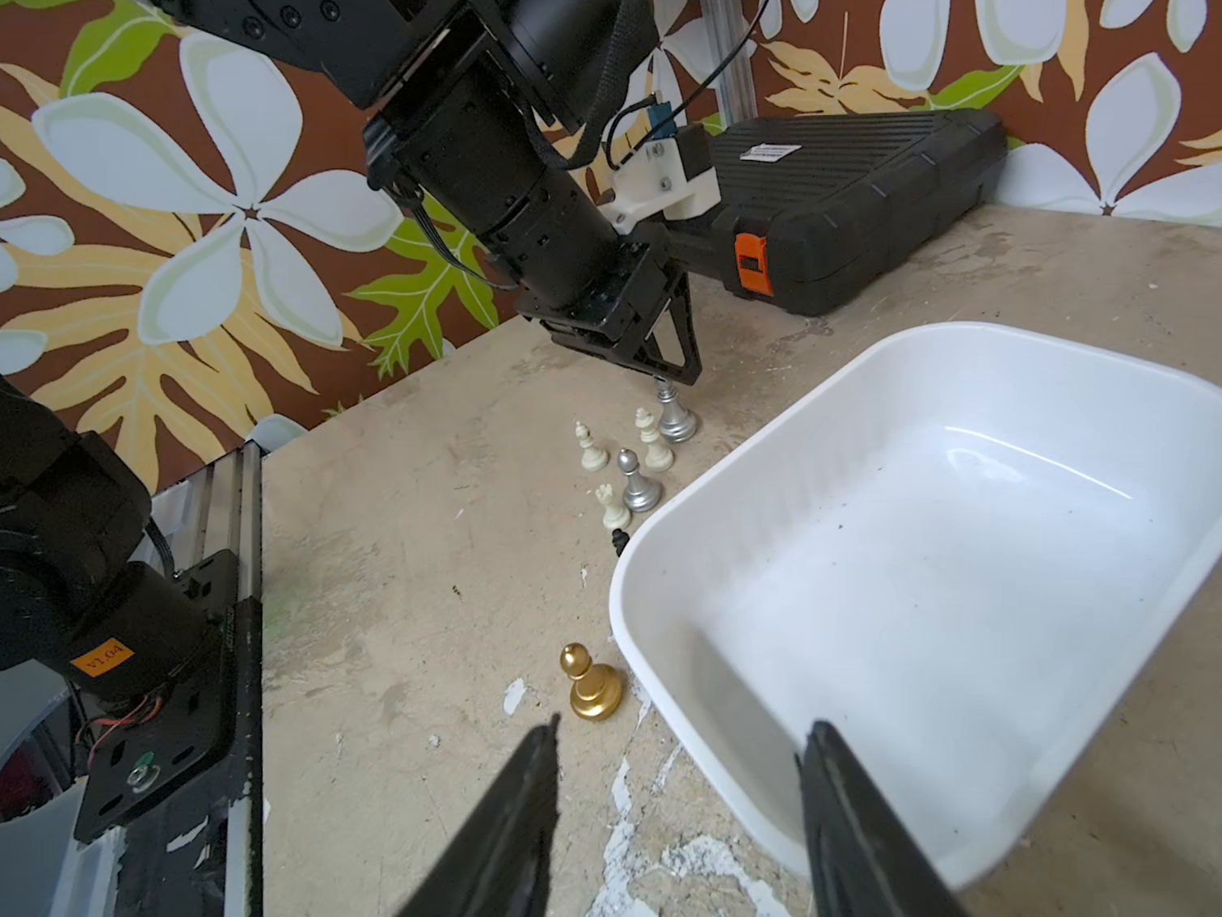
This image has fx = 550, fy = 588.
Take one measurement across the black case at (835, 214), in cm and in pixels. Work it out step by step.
Actual size ≈ 23.8 cm
Opposite edges: (715, 219), (968, 209)
Size in the image = √((968 - 715)² + (219 - 209)²) = 253 px
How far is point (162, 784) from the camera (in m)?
0.289
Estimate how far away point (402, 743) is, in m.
0.280
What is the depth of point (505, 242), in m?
0.271
